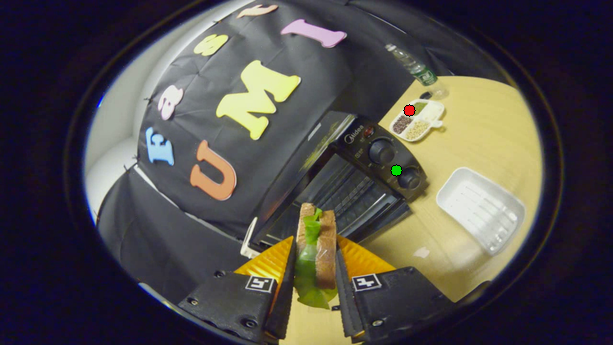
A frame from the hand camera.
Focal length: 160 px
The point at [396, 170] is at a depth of 8.1 inches.
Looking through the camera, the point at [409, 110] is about 14.2 inches away.
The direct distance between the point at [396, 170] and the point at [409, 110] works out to 12.8 inches.
